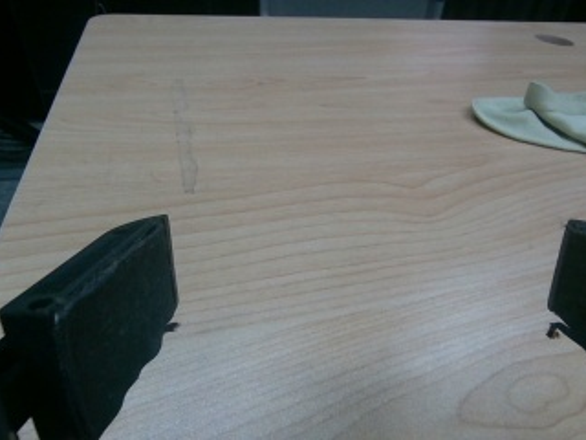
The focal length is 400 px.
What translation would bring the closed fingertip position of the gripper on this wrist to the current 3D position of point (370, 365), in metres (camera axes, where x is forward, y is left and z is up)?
(0.024, -0.008, -0.043)

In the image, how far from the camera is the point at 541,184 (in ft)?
0.753

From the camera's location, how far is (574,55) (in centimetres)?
44.8

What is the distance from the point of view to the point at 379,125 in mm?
278

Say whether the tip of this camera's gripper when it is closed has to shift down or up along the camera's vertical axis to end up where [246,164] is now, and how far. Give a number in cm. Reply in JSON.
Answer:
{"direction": "up", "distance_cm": 4.0}

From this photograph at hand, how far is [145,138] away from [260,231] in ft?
0.366

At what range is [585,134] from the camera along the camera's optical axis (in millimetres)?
261

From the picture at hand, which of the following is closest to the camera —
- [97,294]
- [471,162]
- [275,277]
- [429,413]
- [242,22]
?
[97,294]

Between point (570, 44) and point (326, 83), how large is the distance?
382 millimetres

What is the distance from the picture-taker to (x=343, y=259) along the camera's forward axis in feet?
0.577

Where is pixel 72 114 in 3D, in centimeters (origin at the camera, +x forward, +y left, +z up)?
(26.8, 14.2, 6.8)

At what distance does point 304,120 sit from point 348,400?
0.648 ft

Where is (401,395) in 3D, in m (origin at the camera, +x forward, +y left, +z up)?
(0.128, -0.036, -0.058)

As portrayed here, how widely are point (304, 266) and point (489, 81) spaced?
0.304m

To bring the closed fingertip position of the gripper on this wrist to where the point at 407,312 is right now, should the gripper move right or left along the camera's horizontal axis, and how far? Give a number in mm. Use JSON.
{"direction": "right", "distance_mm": 26}

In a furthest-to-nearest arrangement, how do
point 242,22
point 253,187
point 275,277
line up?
point 242,22, point 253,187, point 275,277

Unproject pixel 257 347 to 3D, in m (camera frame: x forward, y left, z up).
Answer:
(0.141, 0.012, -0.045)

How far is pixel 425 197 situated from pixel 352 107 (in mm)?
116

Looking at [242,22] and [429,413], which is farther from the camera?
[242,22]

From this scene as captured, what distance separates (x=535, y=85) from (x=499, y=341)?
21.6 centimetres

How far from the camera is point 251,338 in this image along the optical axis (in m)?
0.144

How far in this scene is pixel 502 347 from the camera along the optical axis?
14.3cm

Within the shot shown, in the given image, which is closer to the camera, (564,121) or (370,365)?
(370,365)

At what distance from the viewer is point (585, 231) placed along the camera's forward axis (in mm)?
76

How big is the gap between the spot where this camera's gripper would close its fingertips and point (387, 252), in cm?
7.2

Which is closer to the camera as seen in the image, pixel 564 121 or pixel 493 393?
pixel 493 393

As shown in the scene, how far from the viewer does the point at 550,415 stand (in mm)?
123
